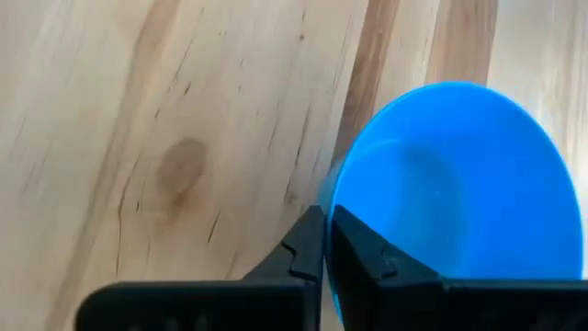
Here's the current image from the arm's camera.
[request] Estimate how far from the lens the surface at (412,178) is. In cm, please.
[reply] 14.6 centimeters.
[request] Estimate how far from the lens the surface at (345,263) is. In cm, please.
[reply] 7.9 centimeters.
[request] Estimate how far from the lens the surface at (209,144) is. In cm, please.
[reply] 12.7 centimeters.
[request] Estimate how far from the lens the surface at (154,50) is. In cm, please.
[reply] 12.4 centimeters.
